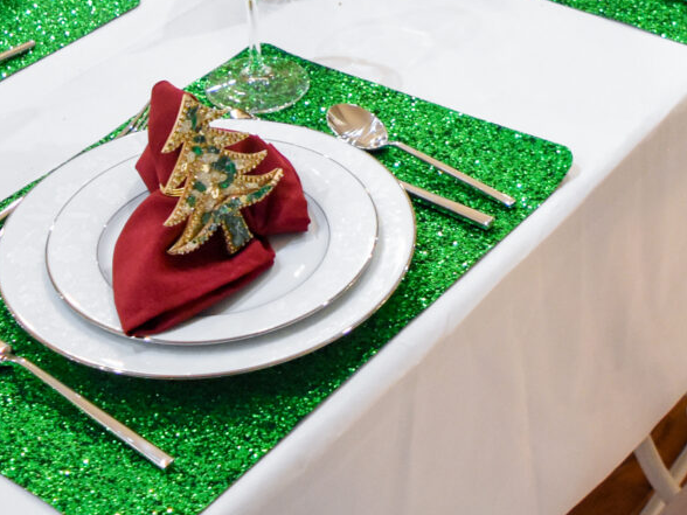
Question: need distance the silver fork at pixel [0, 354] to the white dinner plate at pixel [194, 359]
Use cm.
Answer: 13.5

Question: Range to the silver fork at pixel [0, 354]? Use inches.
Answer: 53.8

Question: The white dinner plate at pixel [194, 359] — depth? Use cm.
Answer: 133.2

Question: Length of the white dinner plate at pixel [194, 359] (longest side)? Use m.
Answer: 0.271

